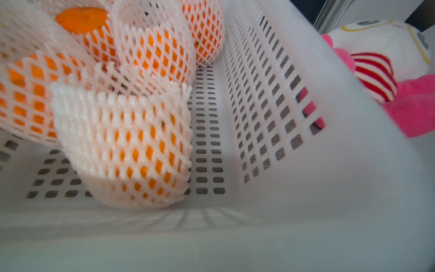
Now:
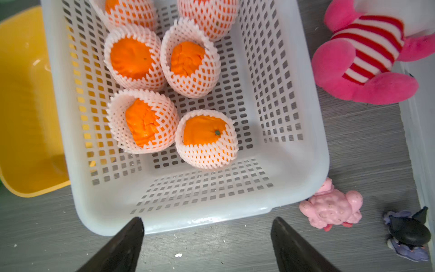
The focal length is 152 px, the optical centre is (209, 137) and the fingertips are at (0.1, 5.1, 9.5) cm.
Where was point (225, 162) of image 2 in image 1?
[152, 173]
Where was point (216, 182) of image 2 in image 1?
[117, 220]
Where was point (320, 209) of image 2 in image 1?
out of view
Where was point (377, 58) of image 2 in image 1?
[377, 85]
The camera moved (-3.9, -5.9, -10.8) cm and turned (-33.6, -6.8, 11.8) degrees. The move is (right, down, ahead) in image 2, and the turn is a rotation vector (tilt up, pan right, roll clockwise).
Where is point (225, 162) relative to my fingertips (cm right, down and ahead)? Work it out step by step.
Same point in image 1: (152, 173)
Lens distortion: small
Corrected for the turn = (152, 173) rotated by (33.6, 6.8, -11.8) degrees = (170, 91)
Disparity in y = 91 - 162 = -71 px
Pixels from centre = 91 - 137 = -46 px
Depth = (focal length · move down - pixels from centre · move ahead) / disparity = (152 · (-5.9) - (-46) · (-10.8)) / (-71) = (-896.8 - 496.8) / (-71) = -1393.6 / (-71) = 19.6 cm
Right of the camera ≈ 2.0 cm
Down from the camera ≈ 3.0 cm
Offset = (right, down, depth) - fingertips = (2.0, 3.0, 19.6) - (0.1, 5.1, 9.5) = (1.9, -2.1, 10.1) cm
Would closing now pinch that exact spot? no
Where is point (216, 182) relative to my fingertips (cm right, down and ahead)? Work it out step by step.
Same point in image 1: (117, 220)
Lens distortion: small
Corrected for the turn = (117, 220) rotated by (33.6, 6.8, -11.8) degrees = (158, 135)
Disparity in x = 158 - 216 = -58 px
Pixels from centre = 158 - 209 = -51 px
Depth = (focal length · move right - pixels from centre · move ahead) / disparity = (152 · (-3.9) - (-51) · (-10.8)) / (-58) = (-592.8 - 550.8) / (-58) = -1143.6 / (-58) = 19.7 cm
Right of the camera ≈ 0.9 cm
Down from the camera ≈ 5.4 cm
Offset = (right, down, depth) - fingertips = (0.9, 5.4, 19.7) - (0.1, 5.1, 9.5) = (0.8, 0.3, 10.2) cm
Would closing now pinch that exact spot? no
